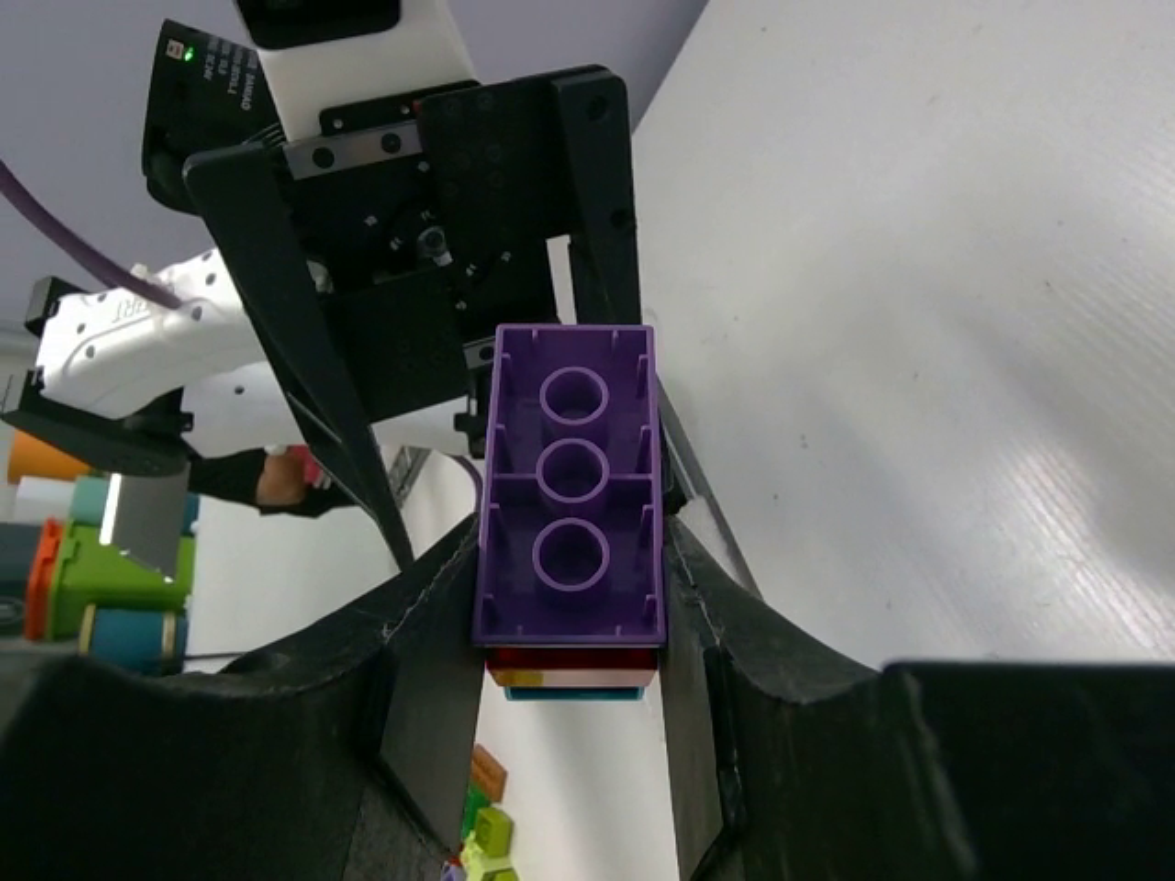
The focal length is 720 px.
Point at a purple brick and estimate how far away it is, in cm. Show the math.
Pixel: (570, 568)
Edges: (487, 485), (660, 485)
Size in the image = 660 - 487 = 173 px
Actual size: about 3.1 cm
Depth = focal length * actual size / size in the image = 720 * 3.1 / 173 = 12.9 cm
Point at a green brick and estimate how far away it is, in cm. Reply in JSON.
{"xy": [491, 826], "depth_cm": 69.6}
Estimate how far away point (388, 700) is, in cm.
7.1
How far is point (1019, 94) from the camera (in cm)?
36.9
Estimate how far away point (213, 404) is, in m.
0.49
